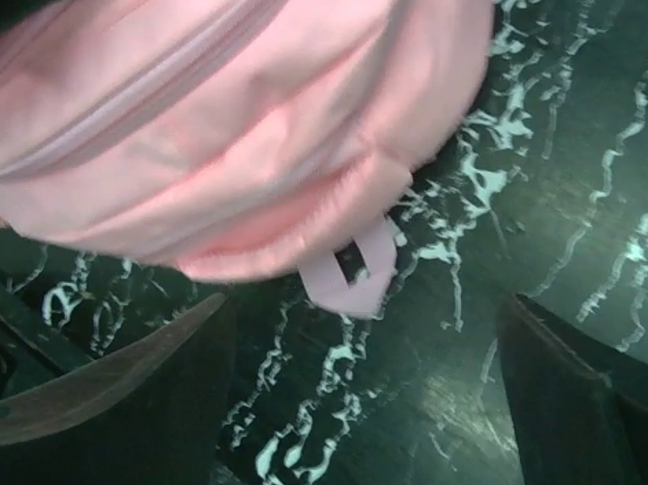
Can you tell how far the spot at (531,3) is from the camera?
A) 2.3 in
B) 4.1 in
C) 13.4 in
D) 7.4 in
C
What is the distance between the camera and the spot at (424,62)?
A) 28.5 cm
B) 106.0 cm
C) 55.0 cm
A
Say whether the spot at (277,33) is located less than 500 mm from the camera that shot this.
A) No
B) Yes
B
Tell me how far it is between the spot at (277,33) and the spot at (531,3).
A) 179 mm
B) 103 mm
A
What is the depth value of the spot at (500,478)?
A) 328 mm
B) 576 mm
A
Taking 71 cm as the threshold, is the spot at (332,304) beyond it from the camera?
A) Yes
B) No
B
